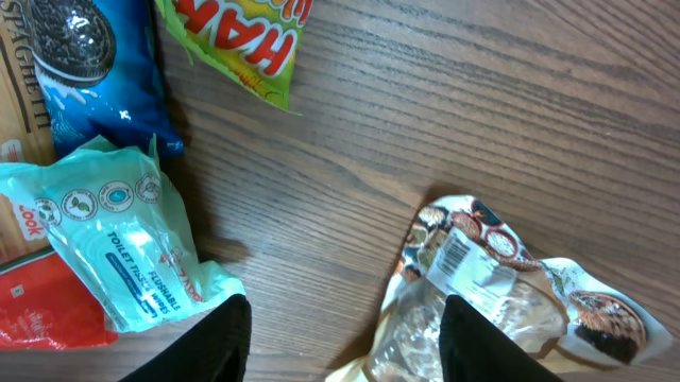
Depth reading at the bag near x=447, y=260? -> Around 9.0 inches.
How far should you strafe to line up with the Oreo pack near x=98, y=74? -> Left by 4.0 inches.
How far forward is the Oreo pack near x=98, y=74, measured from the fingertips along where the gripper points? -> Around 3.2 inches.
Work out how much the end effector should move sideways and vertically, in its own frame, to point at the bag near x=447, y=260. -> Right by 2.8 inches, down by 2.7 inches.
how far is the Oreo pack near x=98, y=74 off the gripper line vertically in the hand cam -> Up by 2.1 inches.
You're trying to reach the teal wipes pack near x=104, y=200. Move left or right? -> Left.
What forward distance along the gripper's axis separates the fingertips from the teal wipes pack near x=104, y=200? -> Around 2.6 inches.
